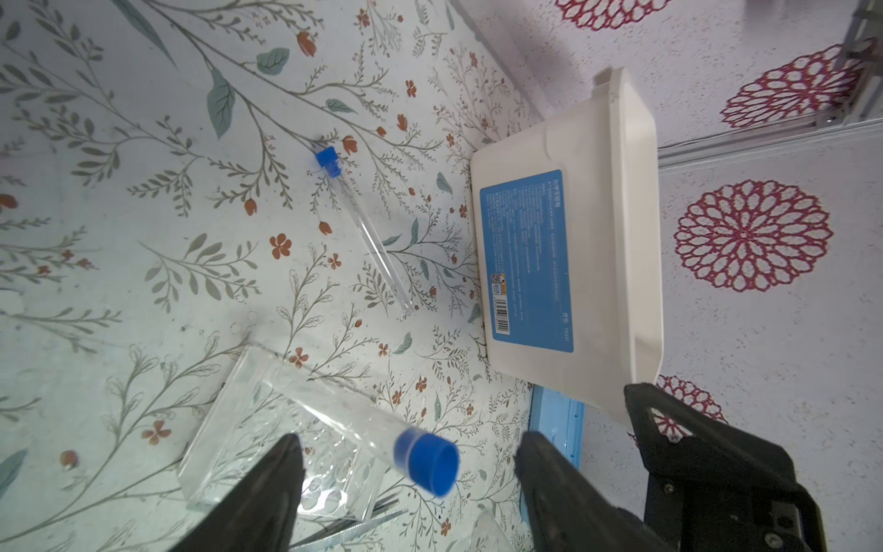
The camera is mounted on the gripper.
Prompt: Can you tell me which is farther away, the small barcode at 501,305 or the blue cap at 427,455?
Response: The small barcode.

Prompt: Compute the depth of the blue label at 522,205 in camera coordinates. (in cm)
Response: 34.8 cm.

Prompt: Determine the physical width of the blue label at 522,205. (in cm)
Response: 9.6 cm.

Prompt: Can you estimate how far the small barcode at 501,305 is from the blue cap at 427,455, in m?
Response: 0.308 m.

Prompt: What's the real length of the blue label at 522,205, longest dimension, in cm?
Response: 18.2 cm.

